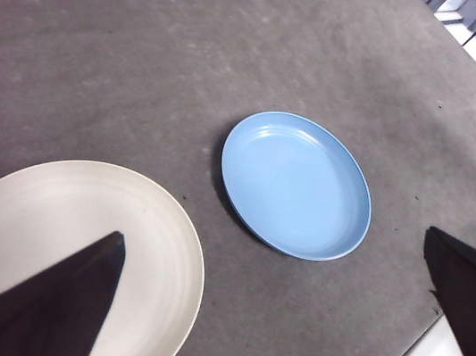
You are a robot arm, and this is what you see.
1. In the approach direction, what's the distance between the fingertips and the white plate seen at [48, 210]?
8.4in.
2. how far left or right do the fingers have to go to be in line with the white plate seen at [48, 210]
8.0in left.
3. Is the blue plate seen at [296, 186] inside 30in of the manipulator's finger tips? (yes/no)
Yes.
